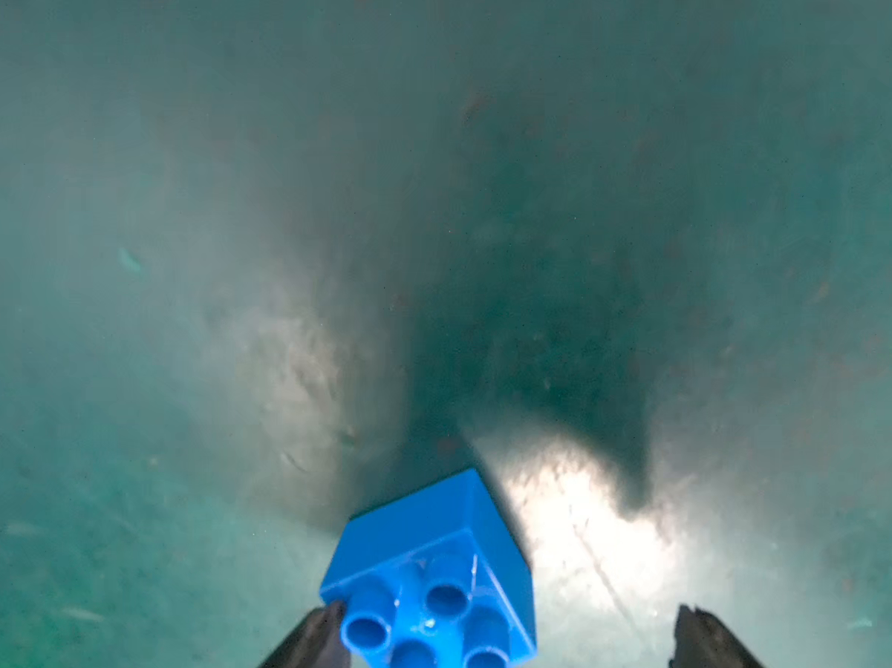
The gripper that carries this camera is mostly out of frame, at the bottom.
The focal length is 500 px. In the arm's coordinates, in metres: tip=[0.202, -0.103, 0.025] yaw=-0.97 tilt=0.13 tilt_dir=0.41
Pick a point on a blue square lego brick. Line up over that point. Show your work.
Blue square lego brick: at (428, 573)
Going straight down, the gripper lands at: (512, 636)
Gap right in the picture ≈ -0.016 m
Gap up in the picture ≈ 0.014 m
Picture right, in the arm's axes = (cos(yaw), sin(yaw)) = (cos(-0.97), sin(-0.97)) = (0.565, -0.825)
Picture up, in the arm's axes = (-sin(yaw), cos(yaw)) = (0.825, 0.565)
Move = gap right × picture right + gap up × picture up = -0.016 × (0.565, -0.825) + 0.014 × (0.825, 0.565) = (0.003, 0.021) m
New position = tip + move = (0.202, -0.103) + (0.003, 0.021) = (0.205, -0.082) m
Distance to move = √(0.003² + 0.021²) = 0.021 m
Lined up before moving (within 0.02 m)? 0.021 ≥ 0.02, so no
